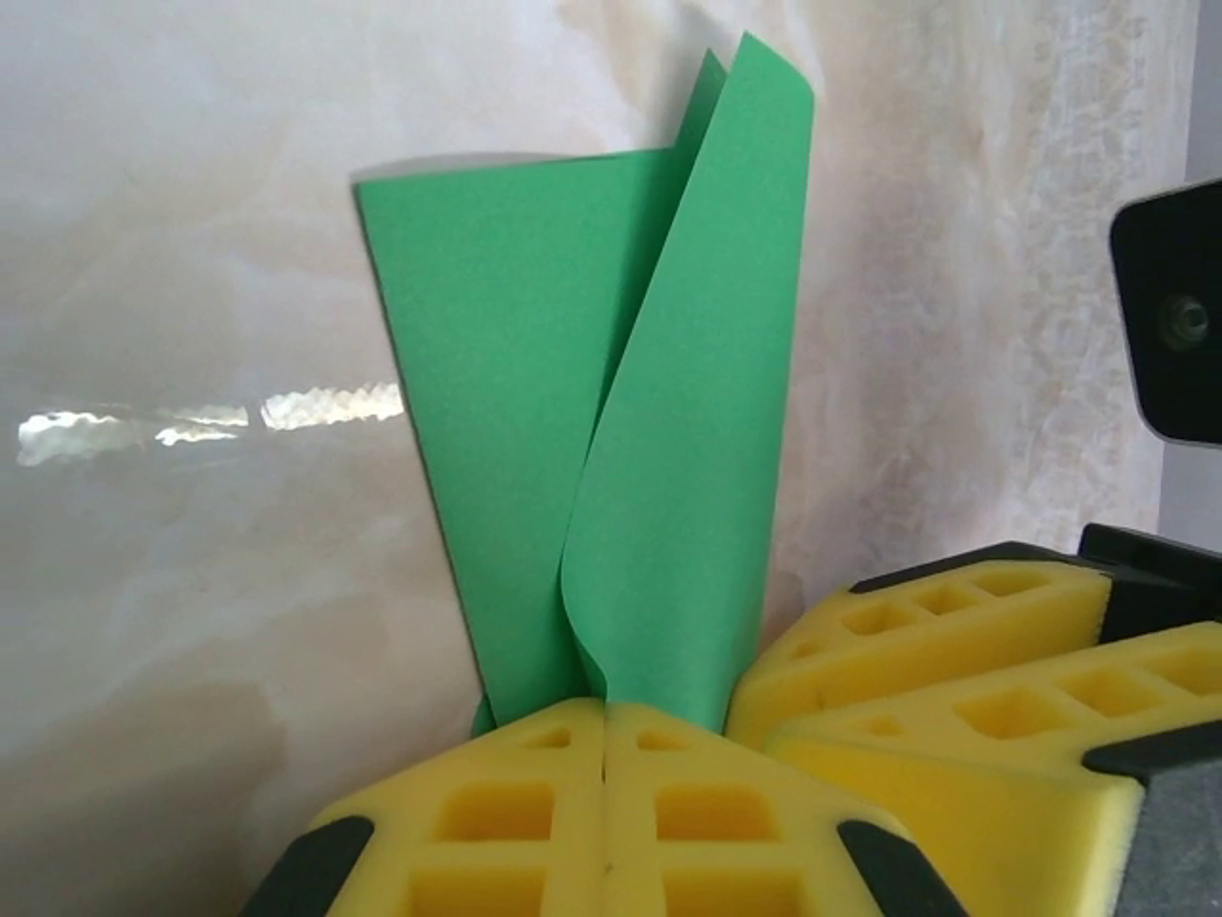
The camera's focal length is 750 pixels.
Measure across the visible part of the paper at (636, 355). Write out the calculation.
Actual size ~ 7.2 cm
Opposite edges: (586, 159), (726, 701)
Apparent size = sqrt((726 - 586)**2 + (701 - 159)**2) = 560 px
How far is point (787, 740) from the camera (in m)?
0.084
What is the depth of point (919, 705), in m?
0.082
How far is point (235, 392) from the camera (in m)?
0.064
